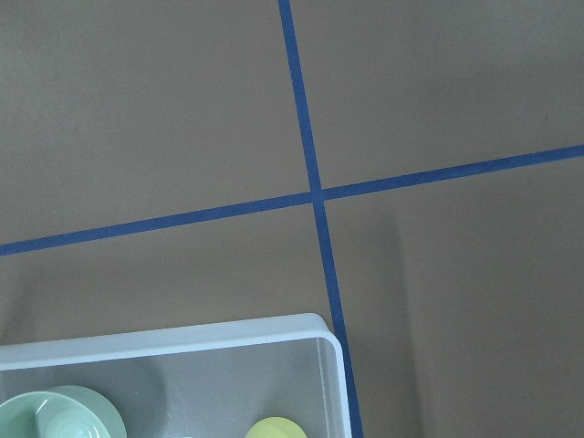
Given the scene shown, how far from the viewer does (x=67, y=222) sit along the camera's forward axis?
0.381 metres

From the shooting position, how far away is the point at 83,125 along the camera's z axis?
1.249ft

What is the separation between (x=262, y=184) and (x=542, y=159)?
24.0cm

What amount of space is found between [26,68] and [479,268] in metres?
0.441

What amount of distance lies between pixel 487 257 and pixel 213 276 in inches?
9.34

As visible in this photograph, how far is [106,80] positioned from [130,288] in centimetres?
18.8

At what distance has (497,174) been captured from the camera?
0.362 meters

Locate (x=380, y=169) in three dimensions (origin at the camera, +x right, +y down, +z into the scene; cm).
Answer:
(7.7, -4.5, 36.7)

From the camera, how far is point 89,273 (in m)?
0.379

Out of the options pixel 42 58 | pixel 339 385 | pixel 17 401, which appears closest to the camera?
pixel 339 385

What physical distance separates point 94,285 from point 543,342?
0.393m

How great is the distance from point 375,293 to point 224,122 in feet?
0.652

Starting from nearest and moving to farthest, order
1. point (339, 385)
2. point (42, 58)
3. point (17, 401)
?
point (339, 385), point (17, 401), point (42, 58)

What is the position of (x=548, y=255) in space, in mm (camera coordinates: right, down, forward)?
(218, 29, 359)

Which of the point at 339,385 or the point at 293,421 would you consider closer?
the point at 339,385

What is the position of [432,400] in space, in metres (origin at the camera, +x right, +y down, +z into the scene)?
(0.120, 0.153, 0.362)

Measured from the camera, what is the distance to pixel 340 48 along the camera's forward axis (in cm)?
37.0

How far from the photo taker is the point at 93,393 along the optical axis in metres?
0.375

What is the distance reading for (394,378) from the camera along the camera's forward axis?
14.35 inches

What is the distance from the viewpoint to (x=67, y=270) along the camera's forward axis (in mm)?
380

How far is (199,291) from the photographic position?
0.374 meters

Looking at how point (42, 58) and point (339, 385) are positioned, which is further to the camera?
point (42, 58)
